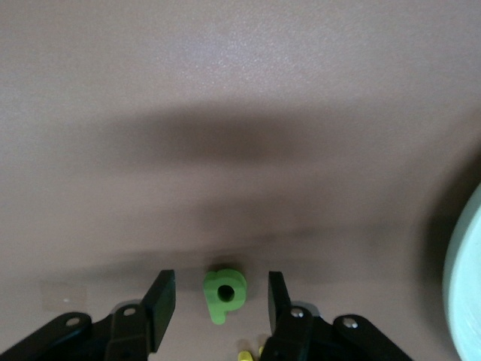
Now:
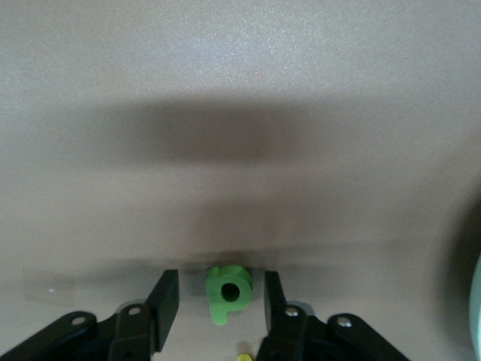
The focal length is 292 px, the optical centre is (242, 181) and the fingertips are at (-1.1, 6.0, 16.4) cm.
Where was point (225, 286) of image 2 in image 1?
[221, 287]
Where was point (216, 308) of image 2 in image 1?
[213, 308]
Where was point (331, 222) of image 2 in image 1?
[319, 219]
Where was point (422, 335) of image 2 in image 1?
[405, 320]
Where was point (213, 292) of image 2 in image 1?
[210, 293]
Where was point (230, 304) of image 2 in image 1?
[227, 305]
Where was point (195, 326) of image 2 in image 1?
[196, 325]
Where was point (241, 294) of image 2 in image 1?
[236, 295]
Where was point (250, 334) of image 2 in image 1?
[249, 332]
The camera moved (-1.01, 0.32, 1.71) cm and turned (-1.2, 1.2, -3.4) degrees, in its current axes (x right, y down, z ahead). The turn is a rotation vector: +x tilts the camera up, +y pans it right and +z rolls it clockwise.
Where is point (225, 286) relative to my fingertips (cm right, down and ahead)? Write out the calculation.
Match in image 1: (221, 287)
Lens distortion: small
Without the rotation = (221, 287) rotated by (1.2, -1.2, 3.4) degrees = (209, 279)
Disparity in x = 209 - 225 = -16 px
Pixels from centre = 209 - 242 = -33 px
Depth = (focal length * move right - pixels from centre * move ahead) / disparity = (292 * (-1.01) - (-33) * 1.71) / (-16) = (-294.92 - (-56.43)) / (-16) = -238.49 / (-16) = 14.9 cm
Right of the camera = (x - centre x) * depth / focal length = (225 - 242) * 14.9 / 292 = -0.9 cm
Down from the camera = (y - centre y) * depth / focal length = (286 - 181) * 14.9 / 292 = 5.4 cm
Offset = (right, down, depth) - fingertips = (-0.9, 5.4, 14.9) - (-1.1, 6.0, 16.4) = (0.2, -0.6, -1.5) cm
Between the fingers? yes
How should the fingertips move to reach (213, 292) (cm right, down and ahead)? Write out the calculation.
Match in image 1: (210, 293)
Lens distortion: small
Without the rotation = (210, 293) rotated by (1.2, -1.2, 3.4) degrees = (198, 284)
Disparity in x = 198 - 213 = -15 px
Pixels from centre = 198 - 242 = -44 px
Depth = (focal length * move right - pixels from centre * move ahead) / disparity = (292 * (-1.01) - (-44) * 1.71) / (-15) = (-294.92 - (-75.24)) / (-15) = -219.68 / (-15) = 14.6 cm
Right of the camera = (x - centre x) * depth / focal length = (213 - 242) * 14.6 / 292 = -1.4 cm
Down from the camera = (y - centre y) * depth / focal length = (292 - 181) * 14.6 / 292 = 5.5 cm
Offset = (right, down, depth) - fingertips = (-1.4, 5.5, 14.6) - (-1.1, 6.0, 16.4) = (-0.3, -0.5, -1.8) cm
Between the fingers? yes
